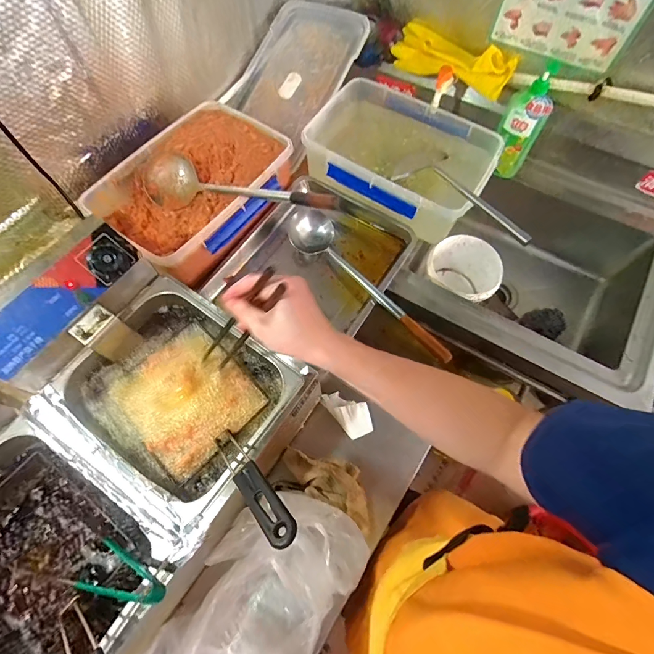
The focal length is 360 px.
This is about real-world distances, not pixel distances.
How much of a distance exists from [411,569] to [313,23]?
1136 millimetres

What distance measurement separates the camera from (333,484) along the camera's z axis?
0.658 m

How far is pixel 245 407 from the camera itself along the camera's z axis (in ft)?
1.899

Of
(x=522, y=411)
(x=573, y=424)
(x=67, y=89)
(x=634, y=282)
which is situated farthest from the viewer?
(x=634, y=282)

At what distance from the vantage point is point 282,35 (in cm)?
91.6

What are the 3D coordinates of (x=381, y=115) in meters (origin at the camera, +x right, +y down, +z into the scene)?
(0.136, -0.528, 0.908)

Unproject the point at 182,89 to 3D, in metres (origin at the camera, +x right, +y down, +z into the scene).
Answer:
(-0.340, -0.557, 0.855)

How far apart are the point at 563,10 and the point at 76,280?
0.991 meters

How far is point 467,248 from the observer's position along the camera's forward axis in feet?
3.291

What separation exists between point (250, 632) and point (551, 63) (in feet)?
3.920

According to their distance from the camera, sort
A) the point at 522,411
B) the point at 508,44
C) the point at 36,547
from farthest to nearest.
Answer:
the point at 508,44
the point at 36,547
the point at 522,411

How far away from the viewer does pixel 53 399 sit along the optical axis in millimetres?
549

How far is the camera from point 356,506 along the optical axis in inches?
25.02

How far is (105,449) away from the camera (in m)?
0.525

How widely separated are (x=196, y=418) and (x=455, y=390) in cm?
38.6

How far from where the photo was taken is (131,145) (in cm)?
83.0

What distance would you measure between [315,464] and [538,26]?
38.01 inches

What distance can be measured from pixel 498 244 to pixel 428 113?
456 millimetres

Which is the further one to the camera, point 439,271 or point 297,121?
point 439,271

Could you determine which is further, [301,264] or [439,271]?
[439,271]

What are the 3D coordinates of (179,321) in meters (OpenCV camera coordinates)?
(-0.263, -0.010, 0.652)

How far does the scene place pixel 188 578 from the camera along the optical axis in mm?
591

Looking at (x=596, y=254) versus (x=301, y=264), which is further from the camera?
(x=596, y=254)
